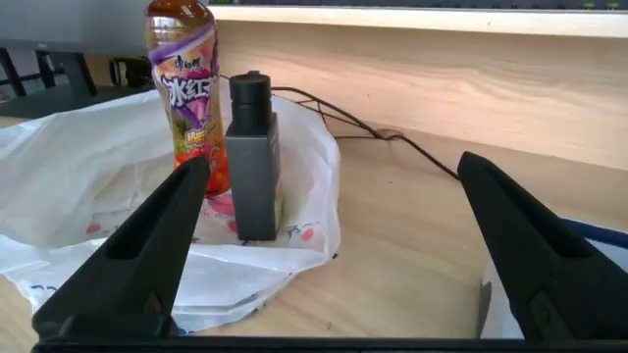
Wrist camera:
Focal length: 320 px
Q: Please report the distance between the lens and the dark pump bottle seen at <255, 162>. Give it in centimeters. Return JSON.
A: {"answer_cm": 25.5}
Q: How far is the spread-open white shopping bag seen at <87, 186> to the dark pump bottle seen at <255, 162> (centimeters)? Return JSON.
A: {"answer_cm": 21.7}
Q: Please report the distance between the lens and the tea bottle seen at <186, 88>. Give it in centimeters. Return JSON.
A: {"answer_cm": 29.6}
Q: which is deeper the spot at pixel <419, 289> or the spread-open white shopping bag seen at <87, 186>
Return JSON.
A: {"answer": "spread-open white shopping bag seen at <87, 186>"}
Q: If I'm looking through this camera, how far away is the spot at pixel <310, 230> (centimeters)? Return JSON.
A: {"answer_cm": 26.0}
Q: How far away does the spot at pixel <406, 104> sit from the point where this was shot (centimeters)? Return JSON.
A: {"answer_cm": 51.8}
